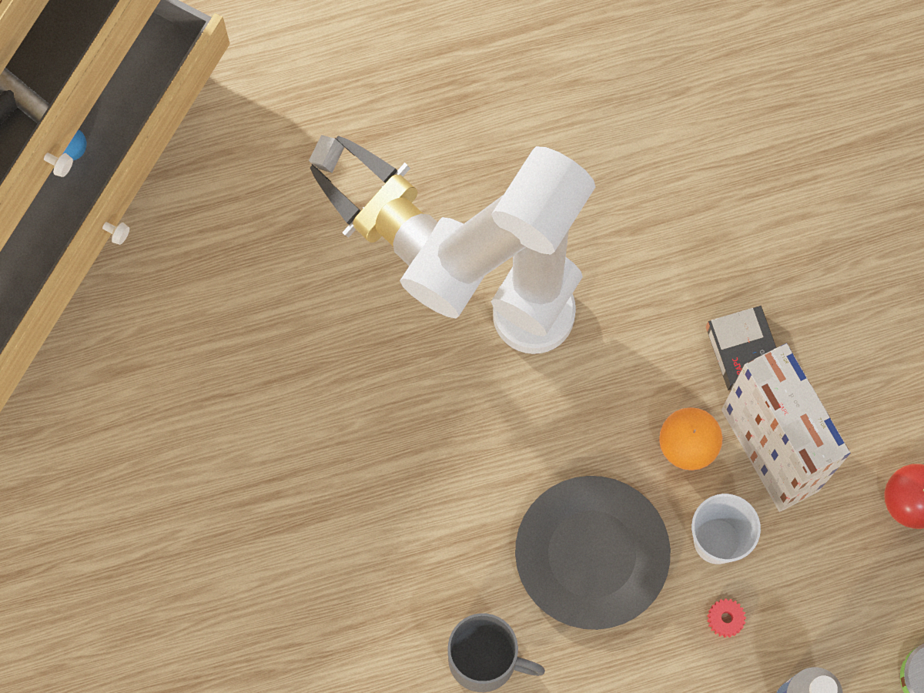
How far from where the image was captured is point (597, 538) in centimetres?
262.7

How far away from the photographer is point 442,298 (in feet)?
7.87

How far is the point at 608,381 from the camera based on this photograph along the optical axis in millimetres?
2684

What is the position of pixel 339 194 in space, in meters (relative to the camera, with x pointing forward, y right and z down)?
(2.546, -0.148, -0.184)

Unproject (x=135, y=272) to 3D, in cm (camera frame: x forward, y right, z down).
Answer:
(272.1, -42.2, -9.6)

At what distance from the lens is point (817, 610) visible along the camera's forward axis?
2.61m

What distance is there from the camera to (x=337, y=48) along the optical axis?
9.202 feet

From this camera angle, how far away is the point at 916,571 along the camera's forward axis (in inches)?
103.18

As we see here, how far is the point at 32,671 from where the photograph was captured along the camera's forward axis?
2585 mm

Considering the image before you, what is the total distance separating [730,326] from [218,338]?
65.3 centimetres

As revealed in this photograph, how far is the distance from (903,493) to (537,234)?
25.04 inches

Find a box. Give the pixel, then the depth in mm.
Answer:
[784,427], 2436 mm

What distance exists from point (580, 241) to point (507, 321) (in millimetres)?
156

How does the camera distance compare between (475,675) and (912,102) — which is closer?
(475,675)

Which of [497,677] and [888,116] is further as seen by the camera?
[888,116]

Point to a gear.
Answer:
(729,610)

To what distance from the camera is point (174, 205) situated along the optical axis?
2.75 meters

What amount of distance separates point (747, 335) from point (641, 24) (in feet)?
1.50
